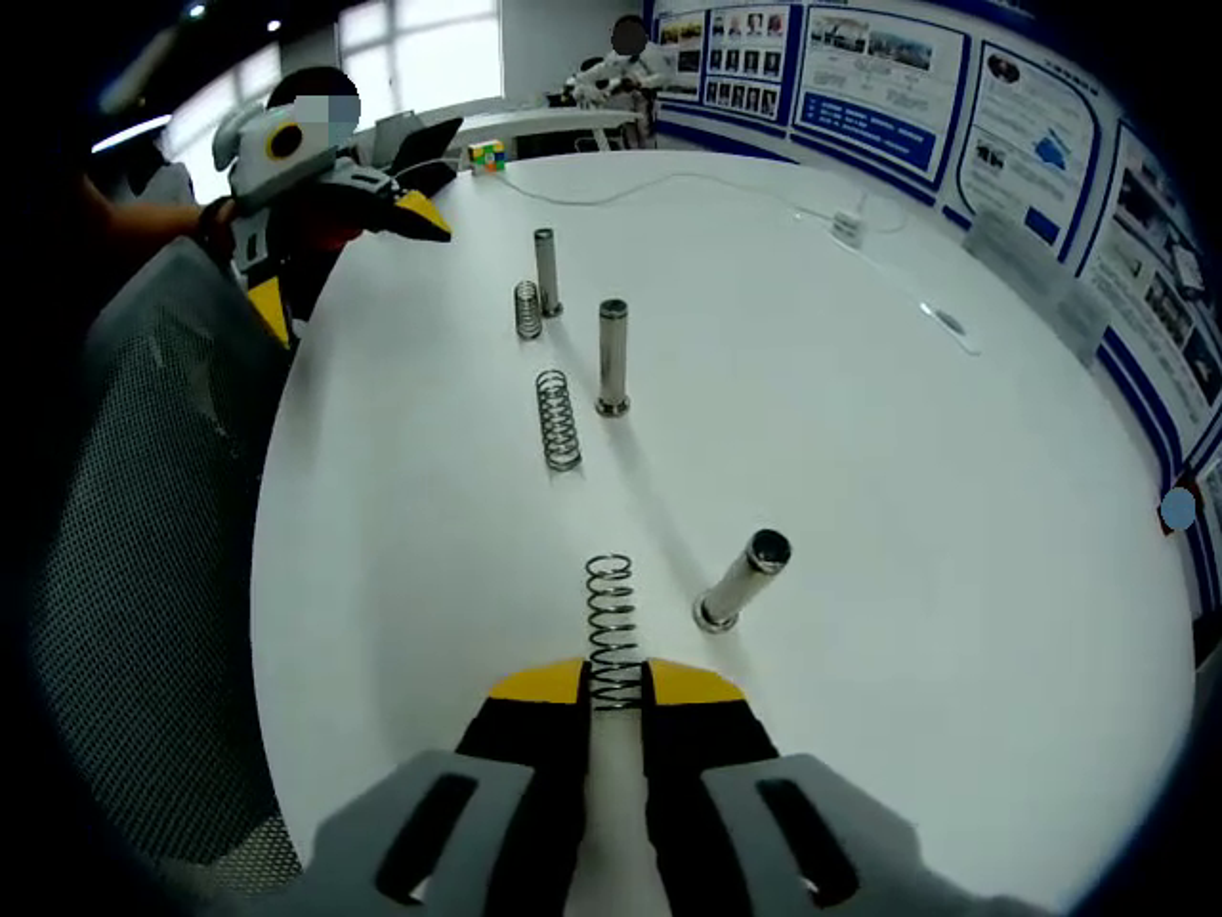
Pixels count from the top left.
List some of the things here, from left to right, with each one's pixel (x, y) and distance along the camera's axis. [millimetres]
- colorful puzzle cube: [487, 155], 503 mm
- silver metal pin: [545, 241], 198 mm
- silver metal pin: [613, 400], 186 mm
- silver metal pin: [766, 554], 94 mm
- white power adapter: [848, 228], 348 mm

